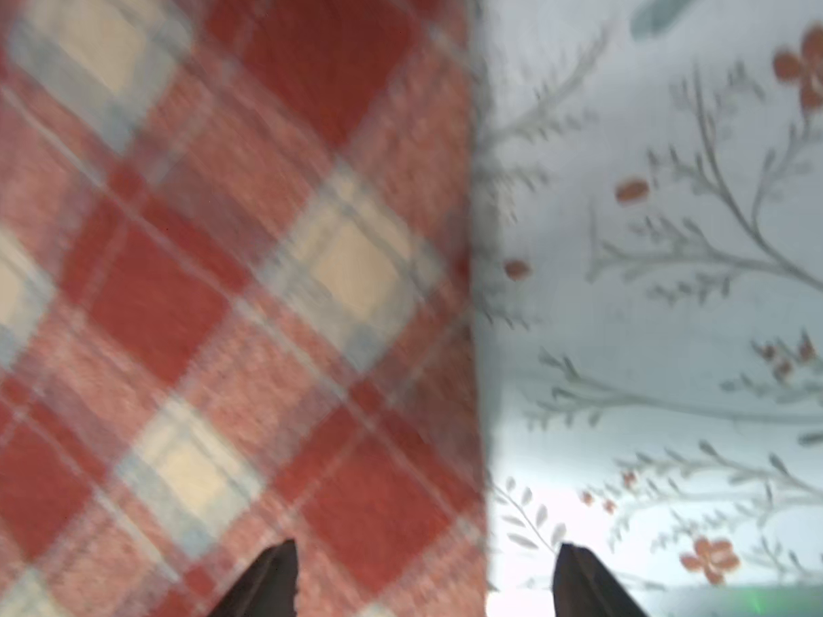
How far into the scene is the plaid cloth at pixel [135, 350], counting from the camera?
15.8 centimetres
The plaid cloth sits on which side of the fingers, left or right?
left
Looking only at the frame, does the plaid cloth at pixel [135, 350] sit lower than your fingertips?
no
